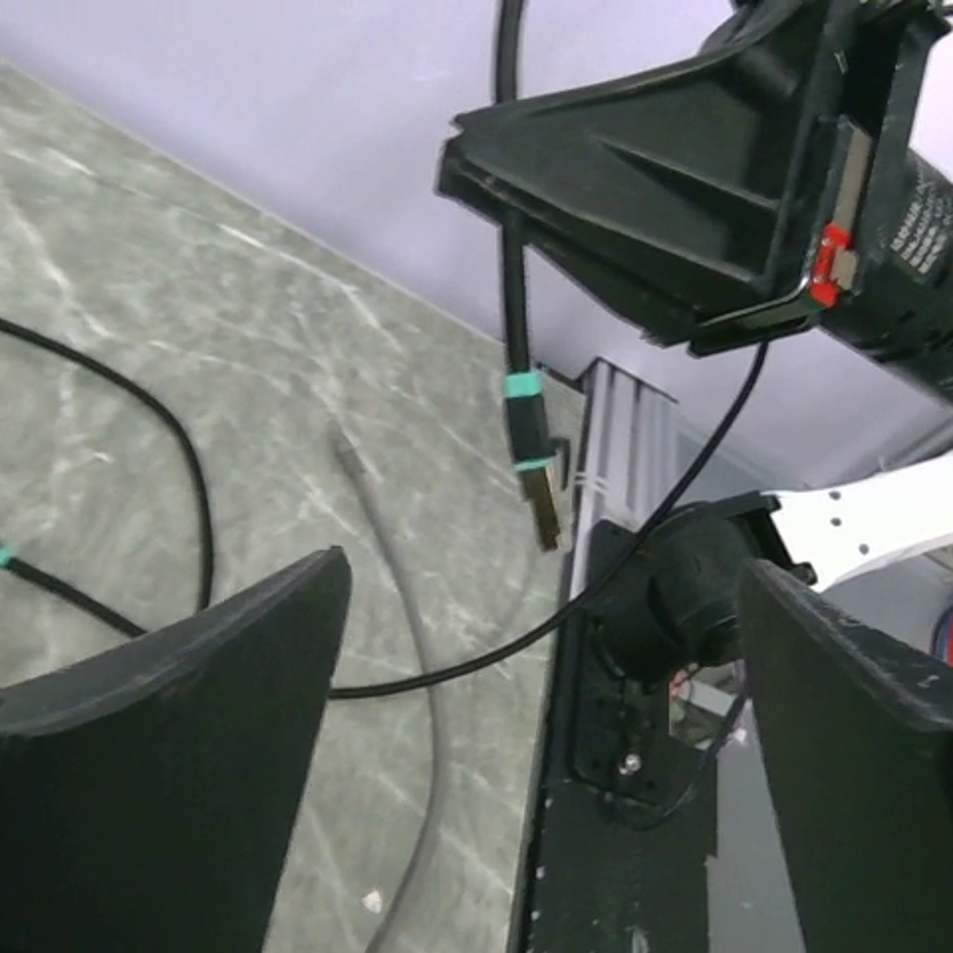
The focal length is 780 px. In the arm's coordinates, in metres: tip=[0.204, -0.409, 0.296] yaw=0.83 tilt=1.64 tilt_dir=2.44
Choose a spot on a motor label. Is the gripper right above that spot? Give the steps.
Motor label: at (922, 209)
Spot straight below the gripper: (211, 914)
Gap right in the picture ≈ 0.076 m
Gap up in the picture ≈ 0.108 m
Picture right, in the arm's axes = (cos(yaw), sin(yaw)) = (cos(0.83), sin(0.83)) = (0.675, 0.738)
Picture up, in the arm's axes = (-sin(yaw), cos(yaw)) = (-0.738, 0.675)
Move = gap right × picture right + gap up × picture up = 0.076 × (0.675, 0.738) + 0.108 × (-0.738, 0.675) = (-0.028, 0.129) m
Goal = tip + move = (0.204, -0.409) + (-0.028, 0.129) = (0.176, -0.280) m
Distance to move = √((-0.028)² + 0.129²) = 0.132 m
Lined up (within 0.02 m)? 0.132 ≥ 0.02, so no
